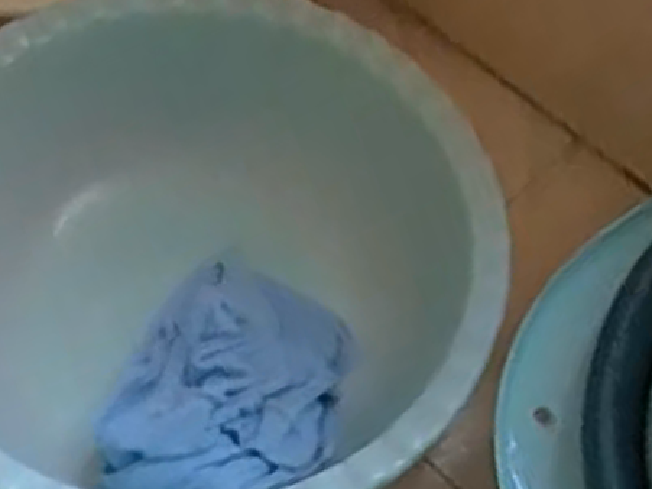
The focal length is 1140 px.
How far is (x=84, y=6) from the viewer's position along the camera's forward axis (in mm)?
760

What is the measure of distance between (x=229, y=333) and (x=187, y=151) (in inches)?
6.62

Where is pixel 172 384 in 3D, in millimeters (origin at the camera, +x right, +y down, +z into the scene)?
(-92, 84, 682)

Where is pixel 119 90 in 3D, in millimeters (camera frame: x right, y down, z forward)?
(-142, -106, 783)

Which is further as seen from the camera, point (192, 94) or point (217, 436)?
point (192, 94)

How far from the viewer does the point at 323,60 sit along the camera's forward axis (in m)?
0.792

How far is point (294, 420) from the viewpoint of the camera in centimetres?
67.9

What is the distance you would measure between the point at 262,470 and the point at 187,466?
4.7 centimetres

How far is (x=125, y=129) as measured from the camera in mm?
790

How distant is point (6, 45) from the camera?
74.2 cm

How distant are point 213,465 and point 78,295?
0.181m

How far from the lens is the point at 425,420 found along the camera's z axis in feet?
2.035

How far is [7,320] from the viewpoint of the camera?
2.405 feet

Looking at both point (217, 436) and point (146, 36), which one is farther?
point (146, 36)

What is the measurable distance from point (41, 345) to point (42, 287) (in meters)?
0.040

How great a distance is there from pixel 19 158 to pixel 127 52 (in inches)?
4.08

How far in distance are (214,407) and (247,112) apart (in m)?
0.235

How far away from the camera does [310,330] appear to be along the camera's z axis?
2.529ft

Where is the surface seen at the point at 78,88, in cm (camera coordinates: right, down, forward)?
(-16.9, -10.6, 77.4)

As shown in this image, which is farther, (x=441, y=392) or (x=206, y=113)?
(x=206, y=113)

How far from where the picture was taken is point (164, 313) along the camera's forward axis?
788 millimetres
